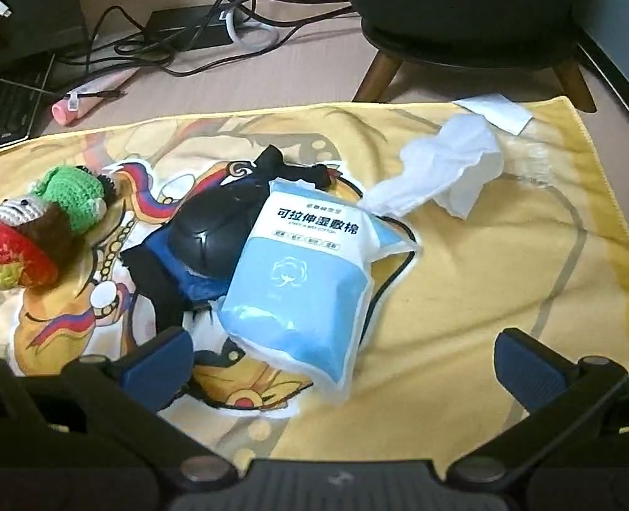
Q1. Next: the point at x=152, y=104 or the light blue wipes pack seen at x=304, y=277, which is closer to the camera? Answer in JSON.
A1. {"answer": "light blue wipes pack seen at x=304, y=277"}

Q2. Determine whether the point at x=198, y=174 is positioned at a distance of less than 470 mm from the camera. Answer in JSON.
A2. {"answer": true}

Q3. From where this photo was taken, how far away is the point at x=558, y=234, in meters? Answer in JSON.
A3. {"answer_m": 0.267}

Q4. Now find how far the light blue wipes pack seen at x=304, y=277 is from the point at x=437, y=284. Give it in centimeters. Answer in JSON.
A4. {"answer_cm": 8.2}

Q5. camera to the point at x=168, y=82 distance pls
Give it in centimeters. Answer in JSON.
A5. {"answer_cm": 47.8}

